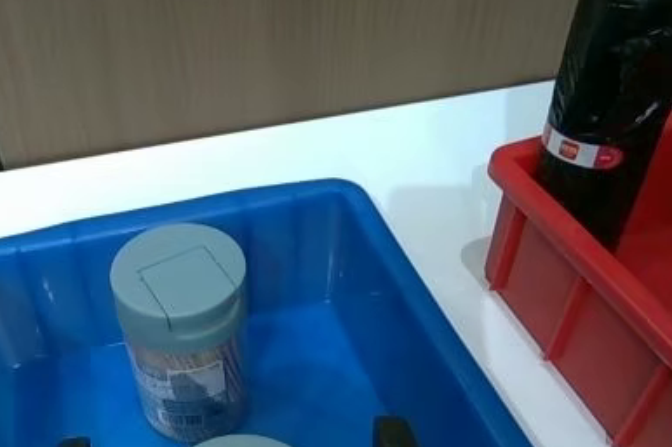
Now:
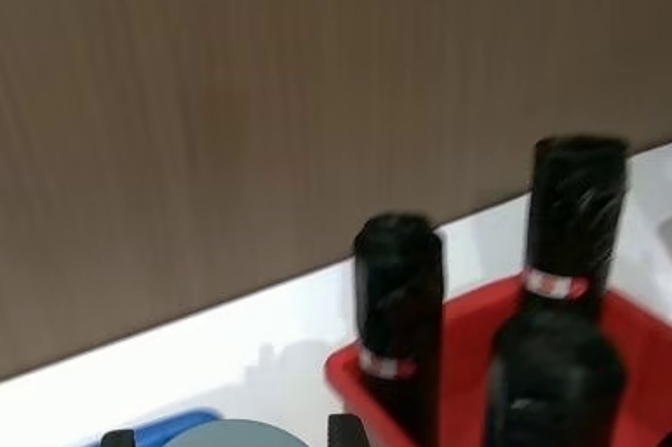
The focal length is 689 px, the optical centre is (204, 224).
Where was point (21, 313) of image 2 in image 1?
[132, 81]
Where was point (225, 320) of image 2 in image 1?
[352, 131]
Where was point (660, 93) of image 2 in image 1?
out of view
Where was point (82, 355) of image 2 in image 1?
[189, 144]
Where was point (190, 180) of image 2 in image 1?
out of view
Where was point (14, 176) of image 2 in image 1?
out of view
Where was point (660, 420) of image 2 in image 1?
out of view
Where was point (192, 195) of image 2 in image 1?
out of view
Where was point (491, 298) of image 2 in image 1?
out of view
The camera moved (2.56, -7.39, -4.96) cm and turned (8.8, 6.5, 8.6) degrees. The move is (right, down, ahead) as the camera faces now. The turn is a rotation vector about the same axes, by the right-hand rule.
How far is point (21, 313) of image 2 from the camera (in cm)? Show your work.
In image 1: (132, 81)
Lens distortion: small
With the camera's turn undone = (132, 81) rotated by (-8.8, -6.5, -8.6) degrees = (41, 205)
Parallax in y = 205 − 313 = -108 px
Pixels from centre = 205 − 224 = -19 px
Depth = (focal length × move down − pixels from centre × move ahead) / parallax = (689 × (-7.39) − (-19) × (-4.96)) / (-108) = (-5091.71 − 94.24) / (-108) = -5185.95 / (-108) = 48.0 cm
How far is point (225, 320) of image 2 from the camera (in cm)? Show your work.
In image 1: (352, 131)
Lens distortion: small
With the camera's turn undone = (352, 131) rotated by (-8.8, -6.5, -8.6) degrees = (264, 223)
Parallax in y = 223 − 320 = -97 px
Pixels from centre = 223 − 224 = -1 px
Depth = (focal length × move down − pixels from centre × move ahead) / parallax = (689 × (-7.39) − (-1) × (-4.96)) / (-97) = (-5091.71 − 4.96) / (-97) = -5096.67 / (-97) = 52.5 cm
